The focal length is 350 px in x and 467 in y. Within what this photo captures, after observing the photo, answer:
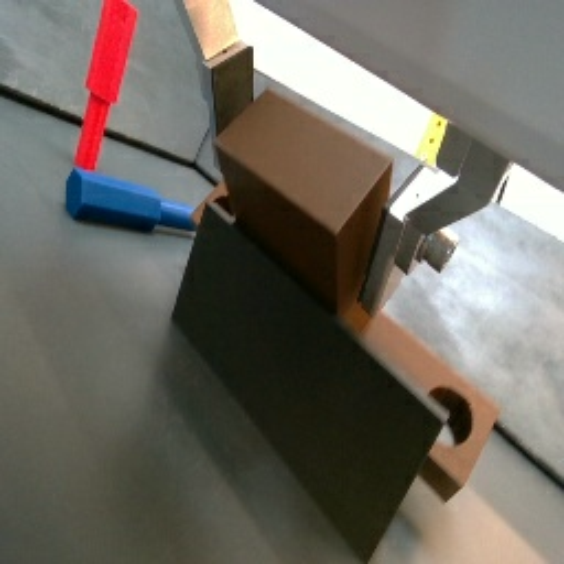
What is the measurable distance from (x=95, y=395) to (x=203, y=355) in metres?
0.05

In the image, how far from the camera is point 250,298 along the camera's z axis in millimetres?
147

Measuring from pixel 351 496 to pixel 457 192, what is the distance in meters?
0.09

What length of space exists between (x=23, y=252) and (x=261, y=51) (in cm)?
72.2

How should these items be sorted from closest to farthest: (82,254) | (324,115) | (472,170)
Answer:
(472,170) → (82,254) → (324,115)

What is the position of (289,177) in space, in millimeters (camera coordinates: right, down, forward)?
(5, -27, 117)

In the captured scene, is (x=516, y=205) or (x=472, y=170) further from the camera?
(x=516, y=205)

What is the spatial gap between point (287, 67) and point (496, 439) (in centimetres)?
67.1

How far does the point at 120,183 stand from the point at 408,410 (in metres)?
0.20

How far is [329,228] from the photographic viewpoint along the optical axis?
105mm

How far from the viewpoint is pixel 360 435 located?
0.392 feet

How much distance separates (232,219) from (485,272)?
31.7 cm

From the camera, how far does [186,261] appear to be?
9.37 inches

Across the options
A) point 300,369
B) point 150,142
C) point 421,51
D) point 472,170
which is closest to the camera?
point 421,51

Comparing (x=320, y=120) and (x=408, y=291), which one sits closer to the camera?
(x=320, y=120)

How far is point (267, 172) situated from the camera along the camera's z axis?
0.12 meters

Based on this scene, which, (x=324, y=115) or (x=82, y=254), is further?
(x=324, y=115)

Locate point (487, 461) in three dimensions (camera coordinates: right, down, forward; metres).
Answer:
(0.148, 0.093, 0.238)

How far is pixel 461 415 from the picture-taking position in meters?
0.15

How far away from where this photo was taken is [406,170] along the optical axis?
441 mm

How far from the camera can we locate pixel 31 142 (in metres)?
0.26

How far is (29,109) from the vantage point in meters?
0.33

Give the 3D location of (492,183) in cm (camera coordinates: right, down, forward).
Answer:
(7.0, -2.4, 11.0)
